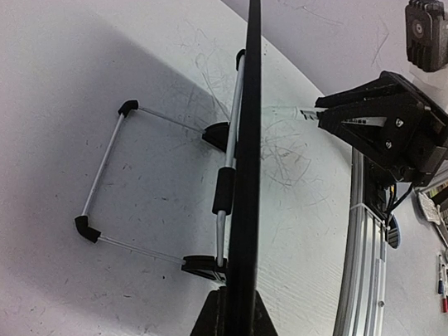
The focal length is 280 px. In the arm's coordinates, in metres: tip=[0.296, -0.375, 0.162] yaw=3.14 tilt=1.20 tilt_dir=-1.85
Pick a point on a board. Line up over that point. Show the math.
Board: at (248, 170)
Where the gripper would land: (127, 316)
Error right in the picture ≈ -0.026 m, after correcting for the viewing angle (in raw pixels, the point is right of the landing spot)
Error up in the picture ≈ 0.024 m
Picture right, in the arm's axes = (cos(yaw), sin(yaw)) = (cos(3.14), sin(3.14)) = (-1.000, 0.002)
Picture up, in the arm's axes = (-sin(yaw), cos(yaw)) = (-0.002, -1.000)
Move = error right × picture right + error up × picture up = -0.026 × (-1.000, 0.002) + 0.024 × (-0.002, -1.000) = (0.026, -0.024) m
Target = tip + move = (0.296, -0.375) + (0.026, -0.024) = (0.322, -0.399) m
Length of the move = √(0.026² + (-0.024)²) = 0.035 m
Lined up before the move (within 0.02 m)? 0.035 ≥ 0.02, so no
